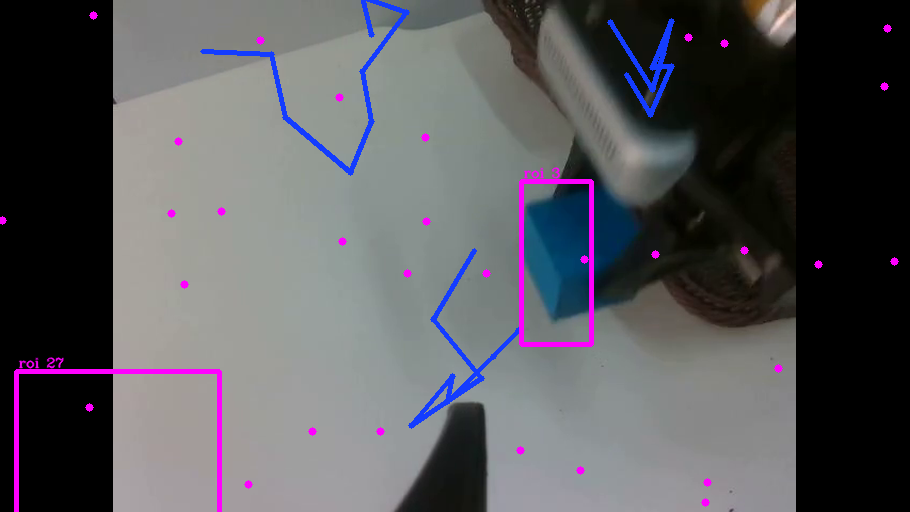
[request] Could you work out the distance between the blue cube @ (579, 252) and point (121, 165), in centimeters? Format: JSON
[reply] {"result_cm": 46.5}
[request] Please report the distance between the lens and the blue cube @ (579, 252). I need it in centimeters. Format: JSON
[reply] {"result_cm": 31.9}
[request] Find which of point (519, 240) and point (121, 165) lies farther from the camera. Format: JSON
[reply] {"result": "point (121, 165)"}
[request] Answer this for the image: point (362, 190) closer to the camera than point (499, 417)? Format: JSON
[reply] {"result": false}
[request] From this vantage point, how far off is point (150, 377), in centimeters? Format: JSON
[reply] {"result_cm": 46.9}
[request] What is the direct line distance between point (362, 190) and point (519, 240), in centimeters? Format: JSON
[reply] {"result_cm": 14.3}
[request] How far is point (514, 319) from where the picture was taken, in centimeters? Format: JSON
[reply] {"result_cm": 47.1}
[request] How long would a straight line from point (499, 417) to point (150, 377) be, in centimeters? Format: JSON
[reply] {"result_cm": 24.9}
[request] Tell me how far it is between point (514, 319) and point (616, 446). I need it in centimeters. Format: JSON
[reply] {"result_cm": 11.1}
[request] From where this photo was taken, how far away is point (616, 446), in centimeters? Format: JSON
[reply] {"result_cm": 41.3}
